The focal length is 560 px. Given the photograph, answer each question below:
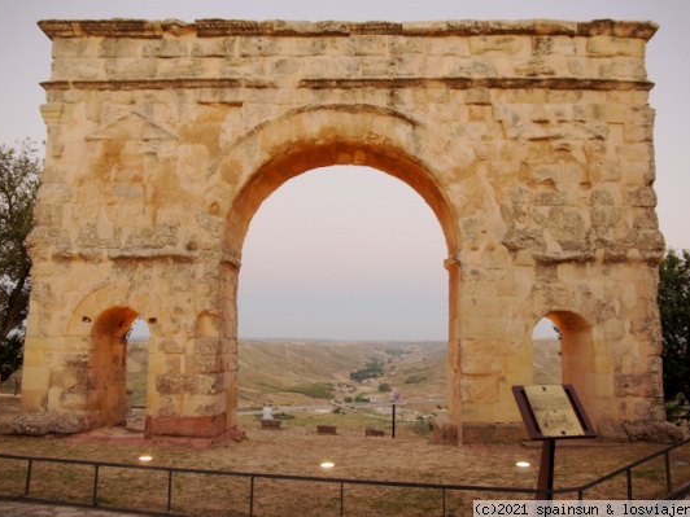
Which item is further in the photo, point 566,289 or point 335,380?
point 335,380

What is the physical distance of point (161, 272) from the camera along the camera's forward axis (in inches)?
383

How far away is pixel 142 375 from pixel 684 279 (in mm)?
25146

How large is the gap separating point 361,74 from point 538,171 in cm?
361

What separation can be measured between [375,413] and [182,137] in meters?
17.4

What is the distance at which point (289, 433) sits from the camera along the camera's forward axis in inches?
518

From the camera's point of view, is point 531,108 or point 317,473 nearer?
point 317,473

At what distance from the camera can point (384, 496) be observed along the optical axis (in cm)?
625

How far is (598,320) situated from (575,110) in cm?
375

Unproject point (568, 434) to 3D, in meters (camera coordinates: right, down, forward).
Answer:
(1.98, 1.56, 4.91)

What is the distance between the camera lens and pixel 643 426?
9.12 m

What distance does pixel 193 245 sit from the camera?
9766 mm

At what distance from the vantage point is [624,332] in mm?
9430

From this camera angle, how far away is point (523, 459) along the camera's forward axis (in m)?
8.12

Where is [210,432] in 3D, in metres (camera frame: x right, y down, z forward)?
(-2.22, 2.87, 9.24)

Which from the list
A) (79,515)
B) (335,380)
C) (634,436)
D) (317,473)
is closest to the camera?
(79,515)

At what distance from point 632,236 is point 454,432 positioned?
15.0ft

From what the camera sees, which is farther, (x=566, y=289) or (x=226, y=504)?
(x=566, y=289)

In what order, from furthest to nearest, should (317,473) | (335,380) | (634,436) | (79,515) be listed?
(335,380)
(634,436)
(317,473)
(79,515)

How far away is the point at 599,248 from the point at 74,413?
938 cm

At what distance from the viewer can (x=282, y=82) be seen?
1008 cm

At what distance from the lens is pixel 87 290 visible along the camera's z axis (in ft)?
32.0

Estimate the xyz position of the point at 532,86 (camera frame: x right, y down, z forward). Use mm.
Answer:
(3363, -3095, 9969)
